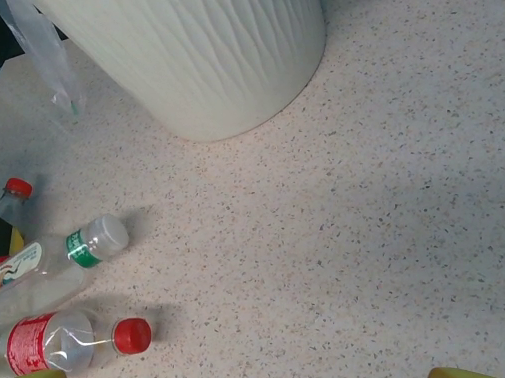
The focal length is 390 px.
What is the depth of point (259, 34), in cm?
31.7
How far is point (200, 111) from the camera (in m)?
0.376
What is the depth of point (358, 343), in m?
0.280
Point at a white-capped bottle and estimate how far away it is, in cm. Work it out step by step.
Position in the image: (49, 272)
Edges: (36, 240), (71, 296)
Size in the image = sqrt((71 - 36)**2 + (296 - 240)**2) = 66 px
Physical size ~ 6.8 cm
Depth = focal length * physical size / size in the image = 390 * 6.8 / 66 = 40.2 cm
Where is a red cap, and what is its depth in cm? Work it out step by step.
Position in the image: (133, 334)
Edges: (113, 336), (150, 336)
Size in the image = 150 - 113 = 37 px
Physical size ~ 3.0 cm
Depth = focal length * physical size / size in the image = 390 * 3.0 / 37 = 31.6 cm
